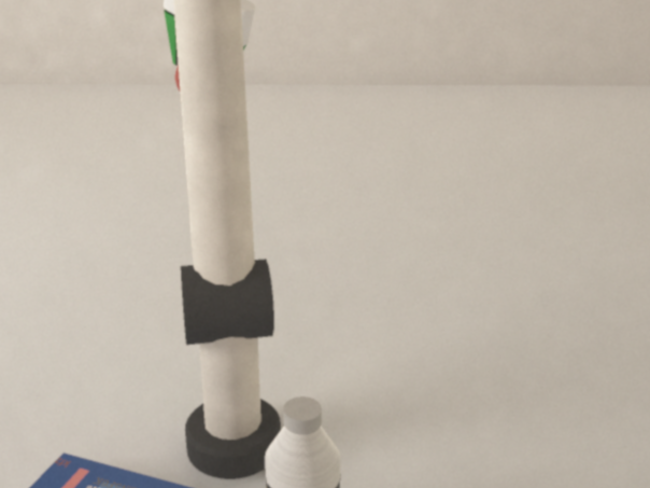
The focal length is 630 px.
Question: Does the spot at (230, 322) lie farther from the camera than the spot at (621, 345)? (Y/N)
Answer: N

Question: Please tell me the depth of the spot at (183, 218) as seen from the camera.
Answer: Roughly 1333 mm from the viewpoint.

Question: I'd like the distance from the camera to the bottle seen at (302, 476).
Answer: Depth: 487 mm.

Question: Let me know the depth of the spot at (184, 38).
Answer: Depth: 531 mm.

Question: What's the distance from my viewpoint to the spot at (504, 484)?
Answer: Maybe 644 mm.

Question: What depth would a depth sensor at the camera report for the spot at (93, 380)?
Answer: 786 mm, roughly.

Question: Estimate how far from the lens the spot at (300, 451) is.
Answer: The depth is 490 mm.

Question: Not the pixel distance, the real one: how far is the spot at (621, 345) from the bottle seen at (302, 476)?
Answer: 581 mm

